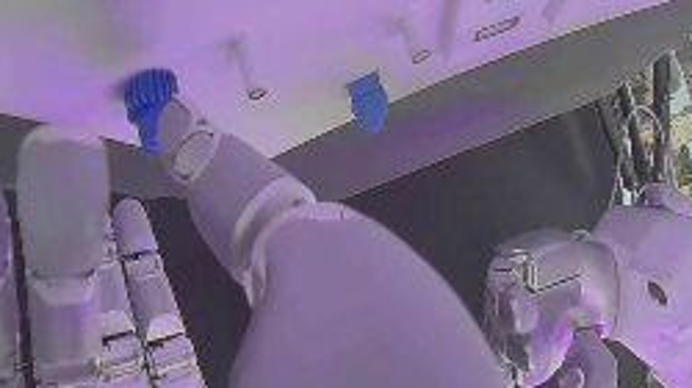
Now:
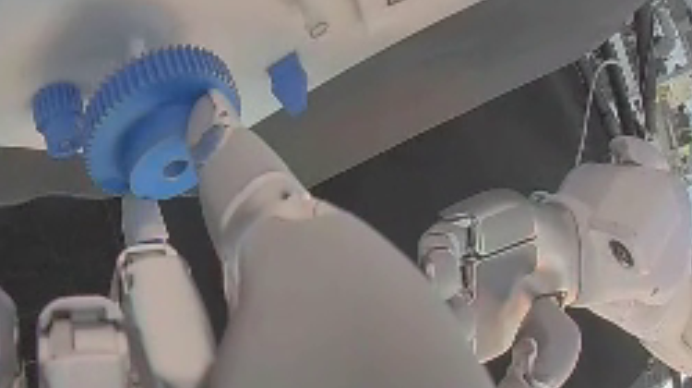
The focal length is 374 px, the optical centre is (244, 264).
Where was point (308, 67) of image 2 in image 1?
[388, 88]
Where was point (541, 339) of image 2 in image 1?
[587, 369]
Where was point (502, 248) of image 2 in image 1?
[552, 283]
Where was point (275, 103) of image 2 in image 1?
[347, 118]
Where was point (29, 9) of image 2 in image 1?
out of view
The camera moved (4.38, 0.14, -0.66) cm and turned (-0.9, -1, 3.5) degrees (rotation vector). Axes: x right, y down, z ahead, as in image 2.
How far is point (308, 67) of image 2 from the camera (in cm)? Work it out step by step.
Same point in image 1: (388, 88)
Lens distortion: too large to triangulate
Estimated depth ≈ 22.4 cm
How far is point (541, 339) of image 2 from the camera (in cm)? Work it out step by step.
Same point in image 1: (587, 369)
Lens distortion: too large to triangulate
Estimated depth ≈ 17.0 cm
